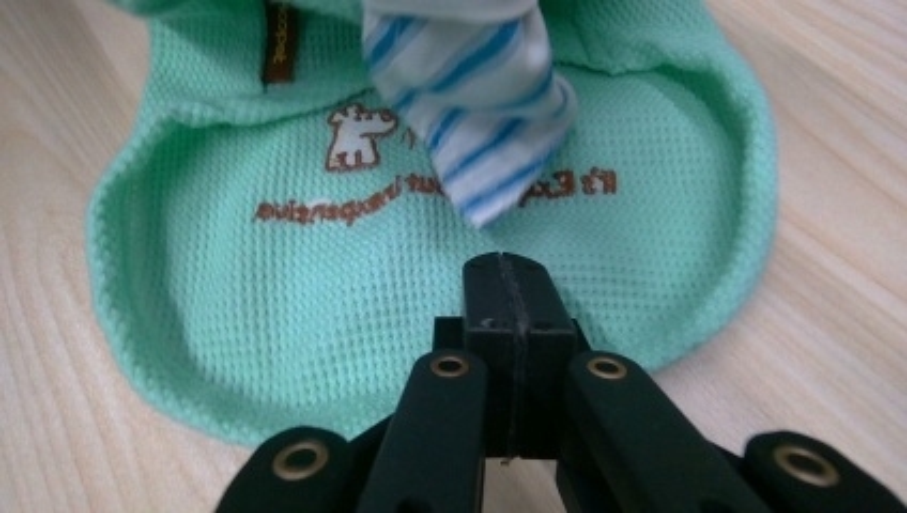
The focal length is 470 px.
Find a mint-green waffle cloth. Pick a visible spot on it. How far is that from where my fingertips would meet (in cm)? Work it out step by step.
Where the fingertips would meet: at (489, 292), depth ≈ 11.2 cm
Mint-green waffle cloth: at (274, 261), depth ≈ 12.0 cm
Ahead = object depth - fingertip depth = 12.0 - 11.2 = 0.8 cm
Right of the fingertips ≈ -5.5 cm
Down from the fingertips ≈ -0.7 cm
Distance = sqrt(ahead^2 + right^2 + down^2) = sqrt(0.8^2 + (-5.5)^2 + (-0.7)^2) = 5.6 cm
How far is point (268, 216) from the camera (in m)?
0.124
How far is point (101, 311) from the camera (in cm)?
11.2
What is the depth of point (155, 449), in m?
0.107
